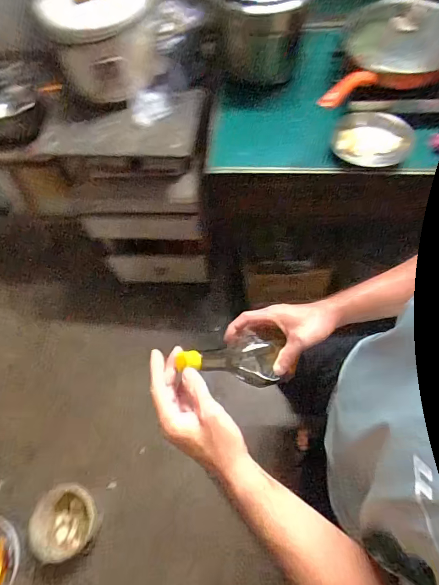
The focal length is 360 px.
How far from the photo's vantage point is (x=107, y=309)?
66.26 inches

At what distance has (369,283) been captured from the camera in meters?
0.523

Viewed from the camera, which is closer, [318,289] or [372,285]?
[372,285]

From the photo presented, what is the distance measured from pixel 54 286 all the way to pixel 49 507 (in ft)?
2.963

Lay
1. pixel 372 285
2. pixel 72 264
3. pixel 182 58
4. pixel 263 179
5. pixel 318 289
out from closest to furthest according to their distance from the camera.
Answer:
pixel 372 285, pixel 263 179, pixel 182 58, pixel 318 289, pixel 72 264

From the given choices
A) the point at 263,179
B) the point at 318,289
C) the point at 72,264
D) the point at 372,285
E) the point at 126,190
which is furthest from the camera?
the point at 72,264

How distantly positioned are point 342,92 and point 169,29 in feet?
1.713

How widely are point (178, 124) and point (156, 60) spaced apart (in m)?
0.172

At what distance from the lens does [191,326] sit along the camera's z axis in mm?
1755

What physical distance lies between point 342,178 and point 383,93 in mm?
228

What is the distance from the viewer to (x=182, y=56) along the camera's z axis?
1.052 metres

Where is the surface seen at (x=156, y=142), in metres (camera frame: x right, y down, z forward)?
(-0.179, -0.426, 1.024)

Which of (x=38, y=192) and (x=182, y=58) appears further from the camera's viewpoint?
(x=38, y=192)

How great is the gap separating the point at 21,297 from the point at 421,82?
1830 millimetres

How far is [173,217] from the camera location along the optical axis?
4.227ft

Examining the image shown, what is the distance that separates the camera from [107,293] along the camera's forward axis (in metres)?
1.645

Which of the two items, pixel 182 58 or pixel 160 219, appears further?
pixel 160 219

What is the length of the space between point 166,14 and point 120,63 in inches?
7.27

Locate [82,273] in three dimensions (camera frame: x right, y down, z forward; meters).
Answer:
(-0.603, -0.086, 1.592)

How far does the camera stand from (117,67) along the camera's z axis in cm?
102.1

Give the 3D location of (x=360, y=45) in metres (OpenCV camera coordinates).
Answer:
(0.388, -0.682, 0.997)

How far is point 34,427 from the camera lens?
4.736 ft

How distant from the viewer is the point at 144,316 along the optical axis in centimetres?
172.9
